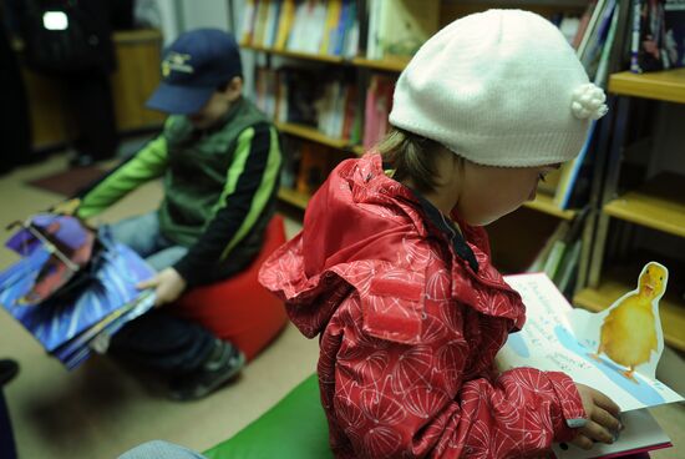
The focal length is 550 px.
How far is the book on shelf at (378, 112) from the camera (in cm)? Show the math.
Opposite edges: (378, 74), (369, 149)
Actual size ≈ 28.7 cm
Size in the image = √((378 - 369)² + (149 - 74)²) = 76 px
Distance from the camera = focal length × actual size / size in the image = 550 × 28.7 / 76 = 207.7 cm
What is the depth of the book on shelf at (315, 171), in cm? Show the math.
Opposite edges: (316, 143), (309, 195)
Actual size ≈ 25.0 cm
Size in the image = √((316 - 309)² + (195 - 143)²) = 52 px
Distance from the camera = focal length × actual size / size in the image = 550 × 25.0 / 52 = 264.4 cm
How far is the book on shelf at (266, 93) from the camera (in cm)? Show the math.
Opposite edges: (270, 67), (269, 117)
Actual size ≈ 24.6 cm
Size in the image = √((270 - 269)² + (117 - 67)²) = 50 px
Distance from the camera = focal length × actual size / size in the image = 550 × 24.6 / 50 = 270.6 cm
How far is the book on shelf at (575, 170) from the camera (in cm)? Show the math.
Opposite edges: (593, 122), (559, 208)
Actual size ≈ 25.9 cm
Size in the image = √((593 - 559)² + (208 - 122)²) = 92 px
Distance from the camera = focal length × actual size / size in the image = 550 × 25.9 / 92 = 154.8 cm
